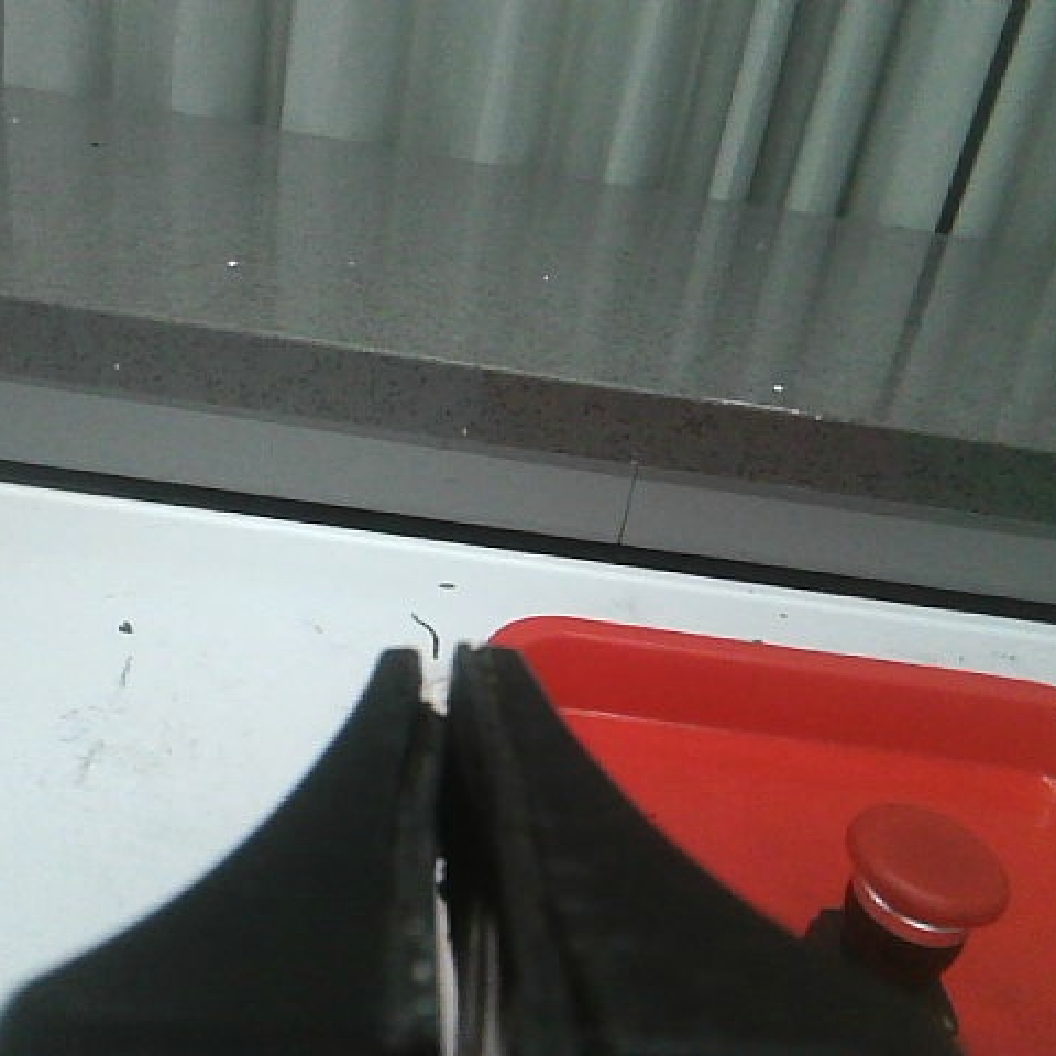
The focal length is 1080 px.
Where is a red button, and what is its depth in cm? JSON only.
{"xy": [929, 870], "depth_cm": 26.4}
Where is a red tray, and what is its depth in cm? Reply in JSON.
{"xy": [744, 746], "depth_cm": 42.8}
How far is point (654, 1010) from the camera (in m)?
0.06
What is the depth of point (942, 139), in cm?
110.4
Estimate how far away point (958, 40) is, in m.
1.06
